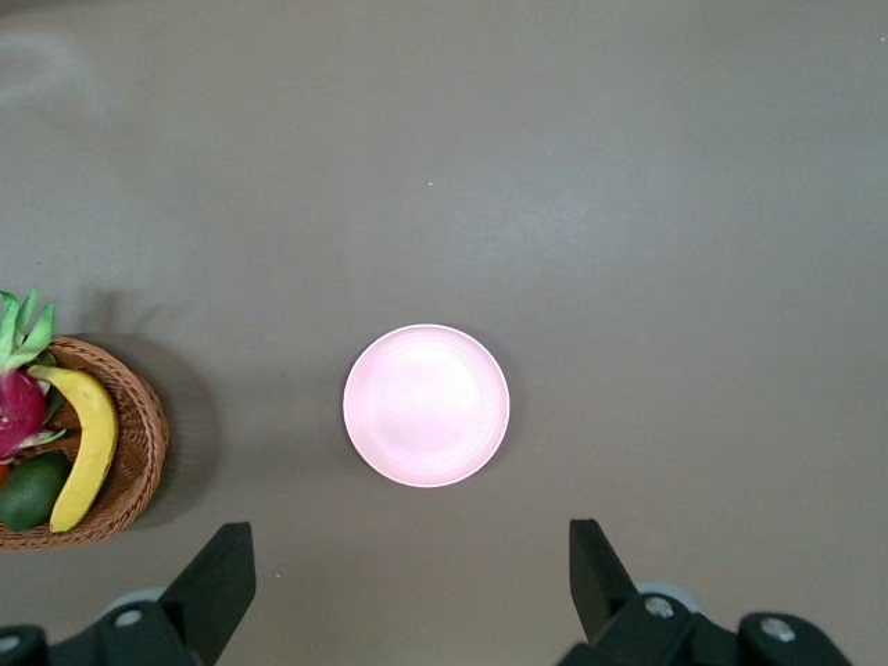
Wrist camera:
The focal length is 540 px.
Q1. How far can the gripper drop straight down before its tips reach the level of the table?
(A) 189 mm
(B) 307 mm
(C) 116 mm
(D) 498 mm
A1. D

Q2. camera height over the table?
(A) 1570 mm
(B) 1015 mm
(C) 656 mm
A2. C

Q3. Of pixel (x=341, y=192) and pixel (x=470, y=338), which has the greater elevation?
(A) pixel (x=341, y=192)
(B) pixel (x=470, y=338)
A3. B

